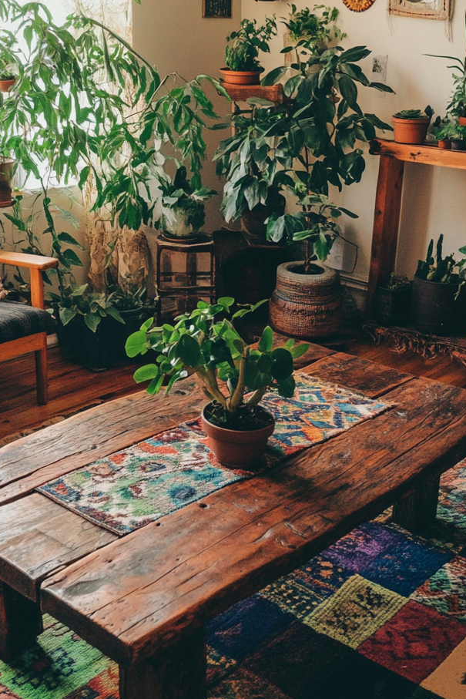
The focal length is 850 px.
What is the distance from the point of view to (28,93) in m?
3.36

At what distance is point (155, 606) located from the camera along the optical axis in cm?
157

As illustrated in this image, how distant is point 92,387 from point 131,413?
1.43 meters

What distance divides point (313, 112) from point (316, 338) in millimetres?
1042

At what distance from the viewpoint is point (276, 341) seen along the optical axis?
350 cm

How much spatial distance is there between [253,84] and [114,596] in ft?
10.7

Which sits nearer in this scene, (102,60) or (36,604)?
(36,604)

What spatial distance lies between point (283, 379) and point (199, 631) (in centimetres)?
60

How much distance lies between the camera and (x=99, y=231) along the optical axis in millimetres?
4060

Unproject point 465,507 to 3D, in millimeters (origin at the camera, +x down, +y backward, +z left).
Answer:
(517, -2784, -761)

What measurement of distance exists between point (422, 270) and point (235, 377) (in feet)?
7.42

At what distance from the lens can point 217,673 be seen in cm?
203

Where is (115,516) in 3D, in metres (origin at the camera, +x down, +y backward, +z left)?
(0.36, -1.85, 0.25)

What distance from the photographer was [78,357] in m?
3.99

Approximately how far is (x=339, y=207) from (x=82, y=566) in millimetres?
3136

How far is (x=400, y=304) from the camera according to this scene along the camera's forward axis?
420cm

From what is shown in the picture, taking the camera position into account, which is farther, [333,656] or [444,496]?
[444,496]

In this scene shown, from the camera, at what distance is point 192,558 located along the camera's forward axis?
171 cm

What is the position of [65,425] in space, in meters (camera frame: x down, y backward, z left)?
(0.20, -2.28, 0.45)

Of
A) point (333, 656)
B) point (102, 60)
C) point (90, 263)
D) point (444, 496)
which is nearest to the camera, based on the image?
point (333, 656)

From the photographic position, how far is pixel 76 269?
168 inches

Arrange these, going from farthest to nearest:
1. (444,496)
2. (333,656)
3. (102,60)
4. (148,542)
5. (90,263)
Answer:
(90,263) > (102,60) > (444,496) > (333,656) > (148,542)

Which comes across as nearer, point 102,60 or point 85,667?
point 85,667
